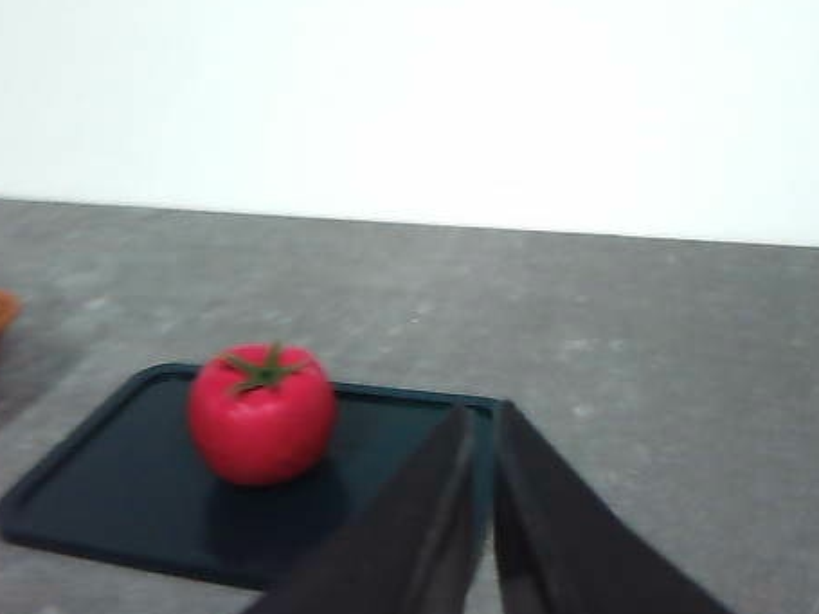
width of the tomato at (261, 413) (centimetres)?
7.9 centimetres

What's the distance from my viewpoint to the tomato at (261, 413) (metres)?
0.432 metres

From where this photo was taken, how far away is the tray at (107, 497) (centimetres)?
45.5 centimetres

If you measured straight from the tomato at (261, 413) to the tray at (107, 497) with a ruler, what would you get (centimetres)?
10.8 centimetres

